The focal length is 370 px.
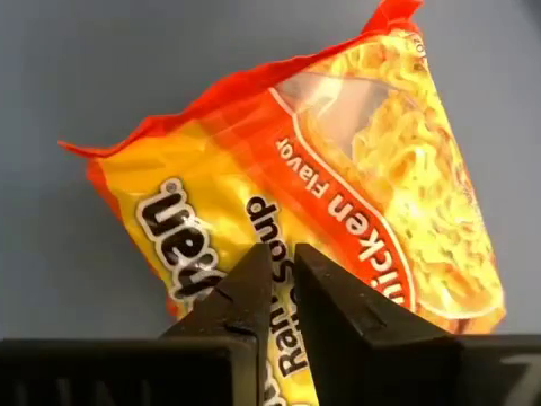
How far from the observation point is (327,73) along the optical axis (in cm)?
11.3

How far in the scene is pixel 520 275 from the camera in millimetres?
187

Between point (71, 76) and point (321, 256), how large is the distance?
0.330 ft

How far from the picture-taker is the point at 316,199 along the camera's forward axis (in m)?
0.11

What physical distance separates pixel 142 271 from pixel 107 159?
49 millimetres

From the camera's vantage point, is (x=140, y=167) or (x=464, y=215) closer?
(x=140, y=167)

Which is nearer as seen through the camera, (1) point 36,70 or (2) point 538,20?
(1) point 36,70

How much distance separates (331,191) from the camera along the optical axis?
4.33 inches

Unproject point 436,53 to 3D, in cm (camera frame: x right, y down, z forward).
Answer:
(7.4, -6.6, 16.6)

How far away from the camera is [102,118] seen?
0.12 meters

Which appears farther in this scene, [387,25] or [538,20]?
[538,20]

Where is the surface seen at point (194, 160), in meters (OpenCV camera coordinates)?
(-0.021, -0.012, 0.101)

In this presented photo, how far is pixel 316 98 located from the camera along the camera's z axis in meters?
0.11

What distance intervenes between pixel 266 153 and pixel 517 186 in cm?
14.5

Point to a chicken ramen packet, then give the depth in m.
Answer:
[324,214], 0.110 m

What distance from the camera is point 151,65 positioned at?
0.419 feet

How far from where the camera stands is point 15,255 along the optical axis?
0.381 feet
